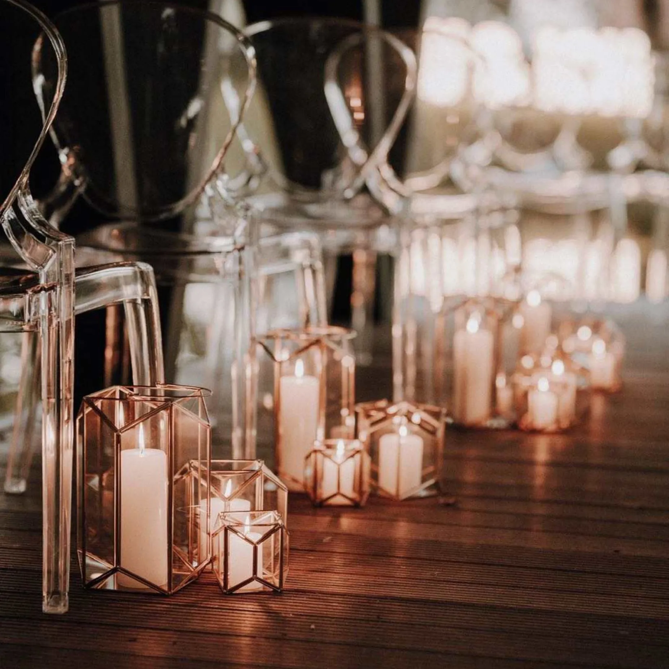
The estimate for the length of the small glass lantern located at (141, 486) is 0.27 meters.
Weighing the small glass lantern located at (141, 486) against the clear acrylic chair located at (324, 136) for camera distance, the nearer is the small glass lantern.
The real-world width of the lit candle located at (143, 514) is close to 0.06 meters.
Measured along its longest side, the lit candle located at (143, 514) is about 0.22 meters.
